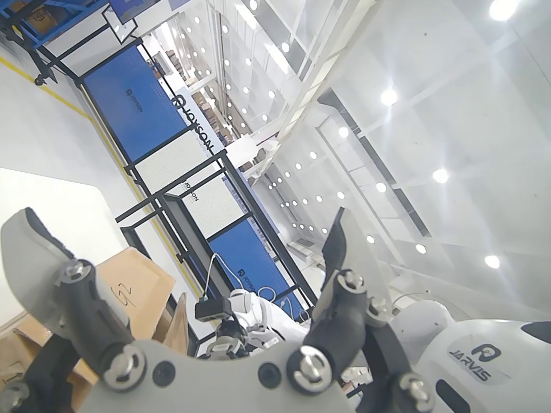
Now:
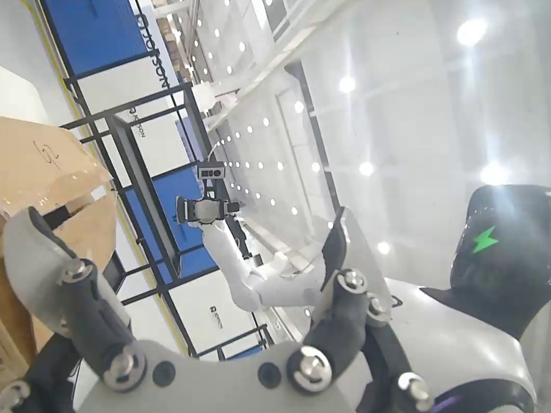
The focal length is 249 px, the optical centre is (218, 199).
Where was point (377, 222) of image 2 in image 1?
[475, 233]
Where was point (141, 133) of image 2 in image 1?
[195, 198]
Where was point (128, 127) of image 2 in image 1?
[180, 199]
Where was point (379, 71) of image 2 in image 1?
[419, 74]
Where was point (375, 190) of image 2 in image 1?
[460, 198]
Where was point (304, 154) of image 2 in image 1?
[363, 177]
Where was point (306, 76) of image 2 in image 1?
[343, 102]
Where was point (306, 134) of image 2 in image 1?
[360, 156]
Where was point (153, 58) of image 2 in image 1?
[194, 129]
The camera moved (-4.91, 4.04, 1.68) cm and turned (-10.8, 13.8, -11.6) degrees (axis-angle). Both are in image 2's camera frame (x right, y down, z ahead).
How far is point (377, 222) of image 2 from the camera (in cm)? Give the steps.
In image 1: (475, 233)
Lens distortion: too large to triangulate
Estimated depth ≈ 487.8 cm
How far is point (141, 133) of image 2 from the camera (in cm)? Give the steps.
In image 1: (195, 198)
Lens distortion: small
With the camera's turn undone = (195, 198) rotated by (10.8, -13.8, 11.6) degrees = (137, 138)
Disparity in y = 138 - 133 = 5 px, too small to triangulate
Estimated depth ≈ 304.4 cm
